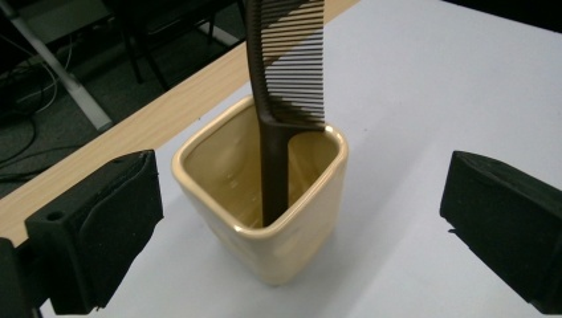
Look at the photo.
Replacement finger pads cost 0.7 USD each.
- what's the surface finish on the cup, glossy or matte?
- Smooth and glossy
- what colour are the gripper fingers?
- Black
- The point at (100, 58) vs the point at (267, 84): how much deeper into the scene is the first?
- approx. 141.3 centimeters
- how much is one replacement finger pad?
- One replacement finger pad costs 0.7 USD.
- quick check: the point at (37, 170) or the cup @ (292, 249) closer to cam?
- the cup @ (292, 249)
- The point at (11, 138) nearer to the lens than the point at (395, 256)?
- nope
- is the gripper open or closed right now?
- The gripper is open.
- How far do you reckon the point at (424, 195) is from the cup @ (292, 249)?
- approx. 15.5 centimeters
